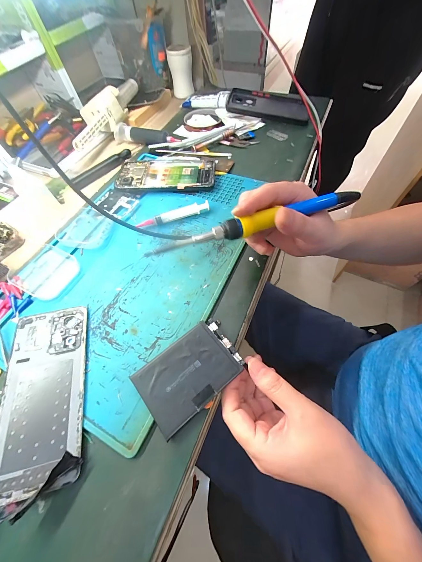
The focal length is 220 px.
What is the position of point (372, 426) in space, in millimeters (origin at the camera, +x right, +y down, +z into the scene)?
(193, 174, 266)

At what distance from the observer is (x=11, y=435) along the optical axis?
190 millimetres

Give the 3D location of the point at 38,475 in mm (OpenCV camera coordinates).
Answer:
(-137, 155, 177)

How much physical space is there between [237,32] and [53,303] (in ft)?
4.356

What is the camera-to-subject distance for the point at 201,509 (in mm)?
673

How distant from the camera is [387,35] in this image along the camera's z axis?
1.688ft

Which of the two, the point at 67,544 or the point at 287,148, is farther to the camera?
the point at 287,148

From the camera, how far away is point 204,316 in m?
0.242

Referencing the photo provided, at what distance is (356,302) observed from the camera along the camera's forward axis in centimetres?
124.3

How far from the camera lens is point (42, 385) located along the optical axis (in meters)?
0.212

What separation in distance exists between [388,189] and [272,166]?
1.183m

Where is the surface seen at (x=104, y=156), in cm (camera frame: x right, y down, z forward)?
(-21.6, -25.3, 45.1)

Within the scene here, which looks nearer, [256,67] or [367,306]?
[256,67]

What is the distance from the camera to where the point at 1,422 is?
19.4cm

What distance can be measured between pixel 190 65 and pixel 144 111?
0.156m

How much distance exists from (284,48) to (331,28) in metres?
0.736

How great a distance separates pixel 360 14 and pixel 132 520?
1.034 meters

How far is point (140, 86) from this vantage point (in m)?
0.495

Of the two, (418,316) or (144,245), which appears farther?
(418,316)

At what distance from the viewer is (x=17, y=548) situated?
16.1cm

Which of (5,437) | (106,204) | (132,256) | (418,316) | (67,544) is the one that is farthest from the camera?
(418,316)

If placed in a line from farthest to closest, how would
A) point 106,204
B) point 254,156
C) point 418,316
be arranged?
point 418,316, point 254,156, point 106,204

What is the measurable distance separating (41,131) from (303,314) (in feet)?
2.145
